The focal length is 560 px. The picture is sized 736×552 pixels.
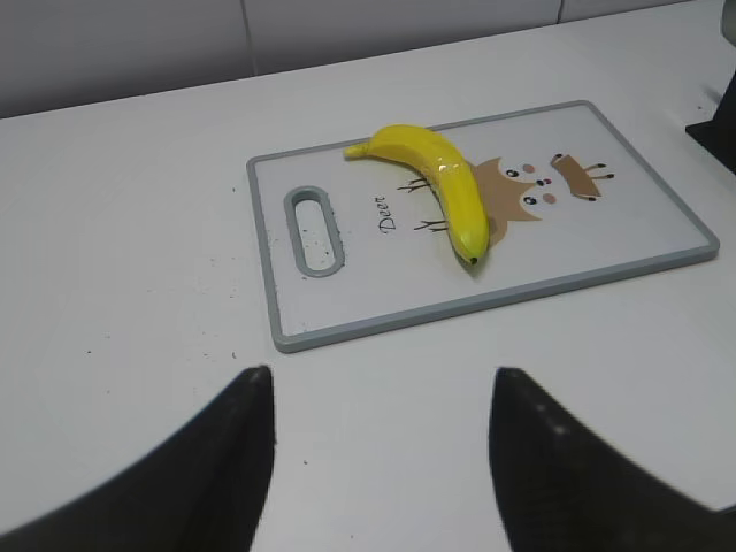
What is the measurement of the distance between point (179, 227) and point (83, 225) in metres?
0.084

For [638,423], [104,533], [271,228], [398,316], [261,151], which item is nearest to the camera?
[104,533]

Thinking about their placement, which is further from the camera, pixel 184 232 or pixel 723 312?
pixel 184 232

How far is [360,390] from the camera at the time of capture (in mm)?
380

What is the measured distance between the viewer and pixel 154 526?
0.065 meters

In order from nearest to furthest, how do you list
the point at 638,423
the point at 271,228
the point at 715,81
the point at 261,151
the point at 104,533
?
the point at 104,533 < the point at 638,423 < the point at 271,228 < the point at 261,151 < the point at 715,81

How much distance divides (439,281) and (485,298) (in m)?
0.037

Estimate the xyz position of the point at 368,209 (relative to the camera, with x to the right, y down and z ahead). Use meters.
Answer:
(0.000, -0.039, 0.487)

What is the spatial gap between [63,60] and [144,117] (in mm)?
122

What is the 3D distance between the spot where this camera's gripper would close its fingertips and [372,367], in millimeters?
274

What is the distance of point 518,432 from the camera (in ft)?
0.325

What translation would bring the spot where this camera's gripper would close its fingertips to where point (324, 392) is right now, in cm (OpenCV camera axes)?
(-3.2, 5.7, 26.0)

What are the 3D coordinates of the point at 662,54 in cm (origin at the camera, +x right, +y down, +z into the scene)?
(33.7, -22.9, 65.3)

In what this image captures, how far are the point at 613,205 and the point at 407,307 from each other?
0.683ft

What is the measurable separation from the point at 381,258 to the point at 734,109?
364mm

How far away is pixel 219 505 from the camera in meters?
0.084

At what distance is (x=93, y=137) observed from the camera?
1.889 feet

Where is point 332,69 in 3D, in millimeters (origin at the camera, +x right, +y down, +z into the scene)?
(-41, -214, 653)

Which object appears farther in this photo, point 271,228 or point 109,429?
point 271,228

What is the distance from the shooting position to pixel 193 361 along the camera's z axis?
1.308ft

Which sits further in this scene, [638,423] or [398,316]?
[398,316]

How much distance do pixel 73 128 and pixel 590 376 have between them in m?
0.540

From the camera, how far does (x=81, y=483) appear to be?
13.56 inches

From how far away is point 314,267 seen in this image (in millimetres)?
447

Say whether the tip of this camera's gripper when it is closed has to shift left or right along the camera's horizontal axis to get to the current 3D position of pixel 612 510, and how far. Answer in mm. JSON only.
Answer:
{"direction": "right", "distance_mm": 27}

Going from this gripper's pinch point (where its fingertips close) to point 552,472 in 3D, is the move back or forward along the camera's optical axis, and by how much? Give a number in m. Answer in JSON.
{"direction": "back", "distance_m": 0.036}

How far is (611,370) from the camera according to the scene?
38.6cm
